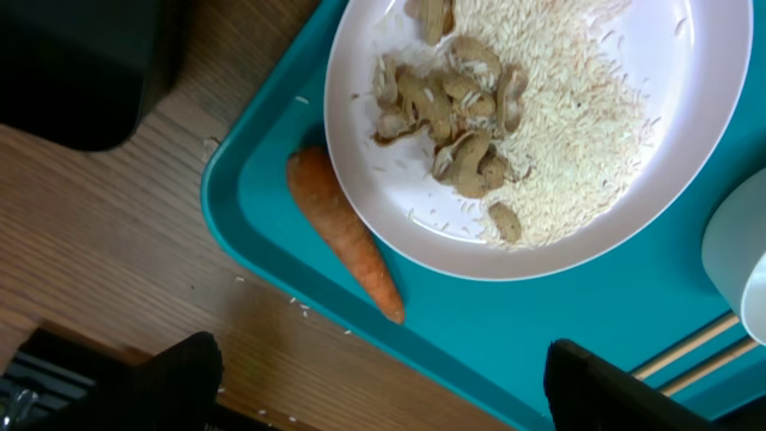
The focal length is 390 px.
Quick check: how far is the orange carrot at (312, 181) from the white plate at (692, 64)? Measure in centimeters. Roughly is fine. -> 19
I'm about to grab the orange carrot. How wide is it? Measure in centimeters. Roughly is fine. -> 2
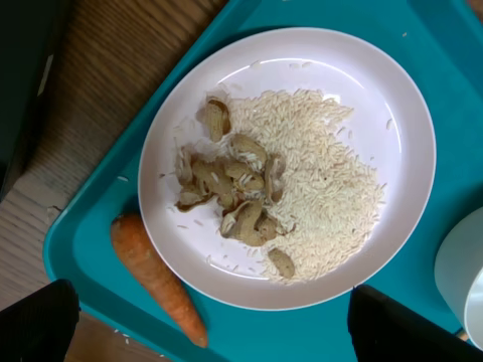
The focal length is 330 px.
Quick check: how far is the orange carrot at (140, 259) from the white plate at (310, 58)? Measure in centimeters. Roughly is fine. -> 16
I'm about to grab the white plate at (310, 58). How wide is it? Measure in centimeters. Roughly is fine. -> 18
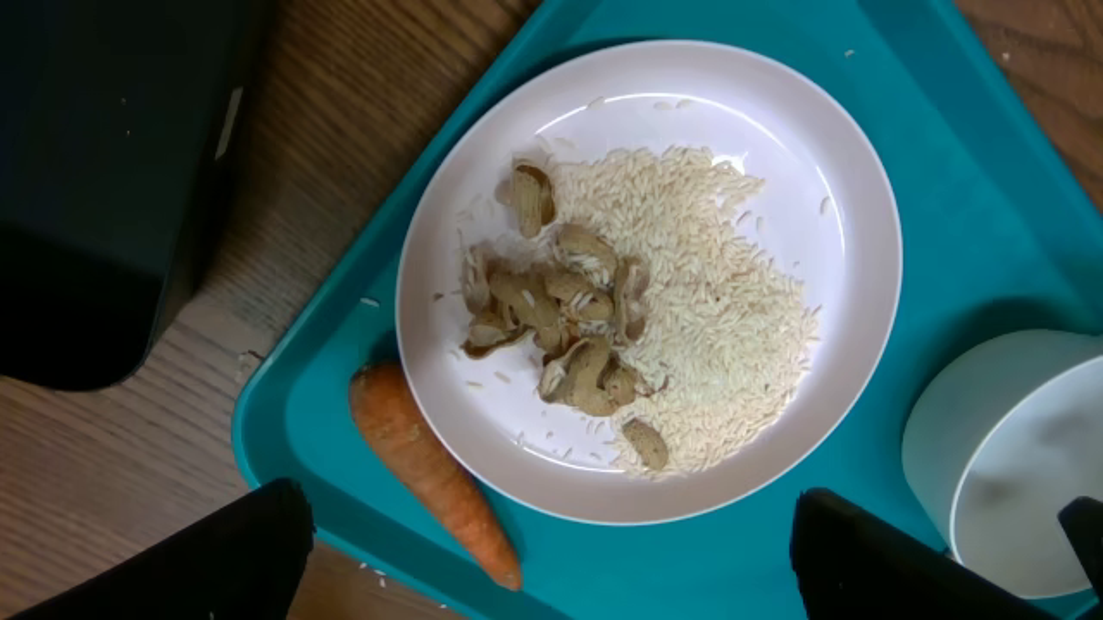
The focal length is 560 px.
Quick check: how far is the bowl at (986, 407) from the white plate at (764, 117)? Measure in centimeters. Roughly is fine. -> 14
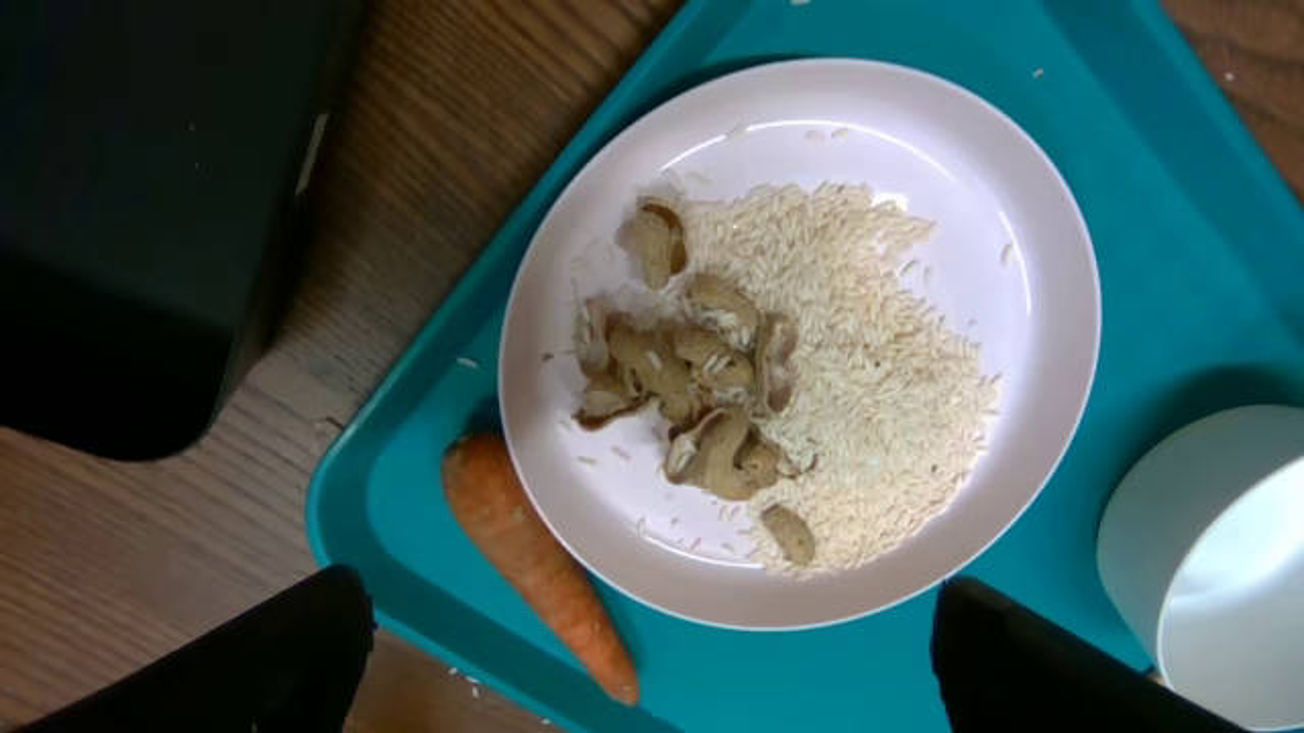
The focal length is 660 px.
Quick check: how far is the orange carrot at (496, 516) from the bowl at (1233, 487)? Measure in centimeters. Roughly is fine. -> 23
